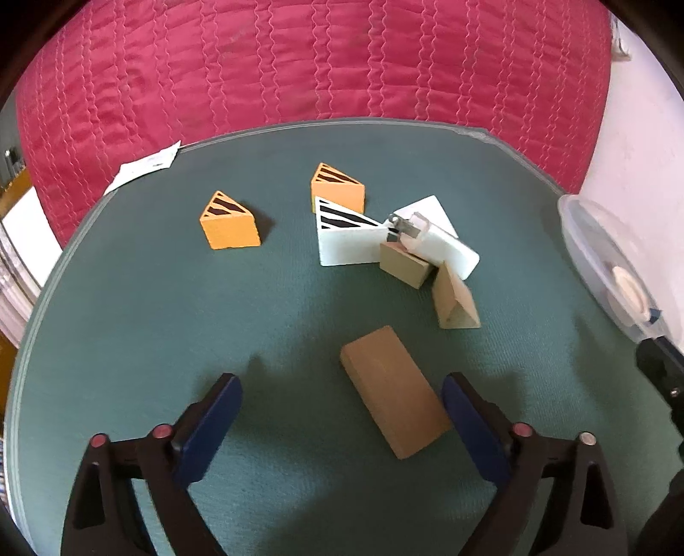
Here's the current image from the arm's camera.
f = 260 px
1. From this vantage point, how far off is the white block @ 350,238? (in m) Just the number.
0.155
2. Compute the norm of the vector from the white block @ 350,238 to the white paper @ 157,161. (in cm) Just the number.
41.6
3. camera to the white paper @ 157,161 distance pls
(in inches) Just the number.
12.7
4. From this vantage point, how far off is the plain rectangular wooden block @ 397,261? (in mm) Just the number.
157
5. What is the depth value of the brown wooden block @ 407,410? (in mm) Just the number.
104
